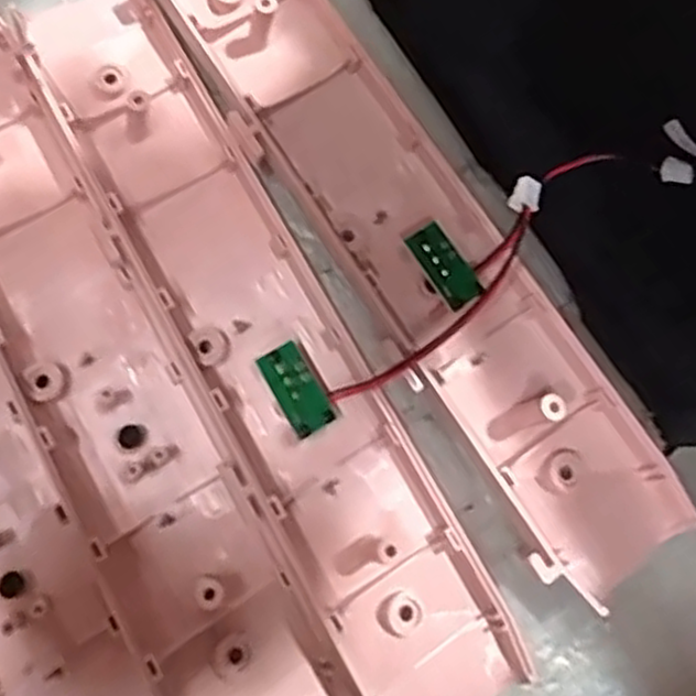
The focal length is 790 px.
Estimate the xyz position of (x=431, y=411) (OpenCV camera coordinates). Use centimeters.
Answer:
(2.8, 2.0, 28.2)

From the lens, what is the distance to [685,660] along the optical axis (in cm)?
28.1

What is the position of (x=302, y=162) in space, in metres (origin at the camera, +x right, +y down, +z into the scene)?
(-0.017, -0.069, 0.284)

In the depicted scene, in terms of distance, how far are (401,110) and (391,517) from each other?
139 millimetres

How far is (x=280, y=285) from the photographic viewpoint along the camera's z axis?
11.06 inches

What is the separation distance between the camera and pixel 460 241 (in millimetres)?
283

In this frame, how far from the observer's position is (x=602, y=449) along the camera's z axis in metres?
0.281

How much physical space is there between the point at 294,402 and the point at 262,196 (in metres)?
0.071

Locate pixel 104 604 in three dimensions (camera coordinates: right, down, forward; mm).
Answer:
(-77, 78, 264)

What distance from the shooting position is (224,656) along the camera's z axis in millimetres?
265

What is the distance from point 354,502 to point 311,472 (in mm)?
17

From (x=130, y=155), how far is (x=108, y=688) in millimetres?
174

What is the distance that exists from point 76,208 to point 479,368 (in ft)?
0.505

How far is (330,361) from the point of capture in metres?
0.276

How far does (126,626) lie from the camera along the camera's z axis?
0.855 feet

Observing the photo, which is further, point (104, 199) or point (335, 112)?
point (335, 112)

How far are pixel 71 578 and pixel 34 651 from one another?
0.024 m

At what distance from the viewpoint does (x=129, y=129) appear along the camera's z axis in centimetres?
28.1

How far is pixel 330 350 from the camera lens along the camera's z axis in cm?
27.5
